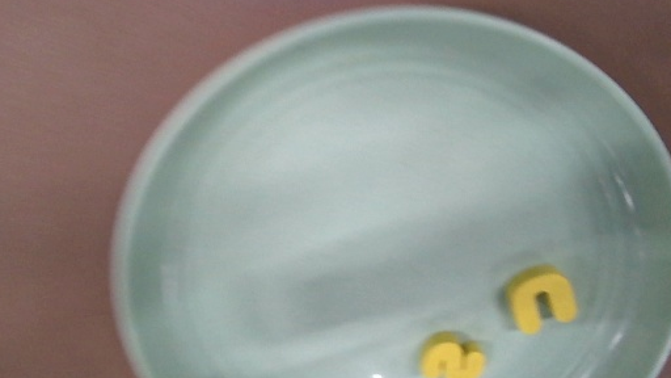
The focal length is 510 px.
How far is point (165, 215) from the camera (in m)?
0.18
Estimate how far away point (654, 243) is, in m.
0.17
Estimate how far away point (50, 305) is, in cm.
21.0
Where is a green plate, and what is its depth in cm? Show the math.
Position in the image: (320, 134)
Edges: (138, 371), (663, 147)
Size in pixels = sqrt((663 - 138)**2 + (371 - 147)**2) = 571 px
Real size ~ 19.5 cm
Distance from the camera = focal length * real size / size in pixels = 510 * 19.5 / 571 = 17.4 cm
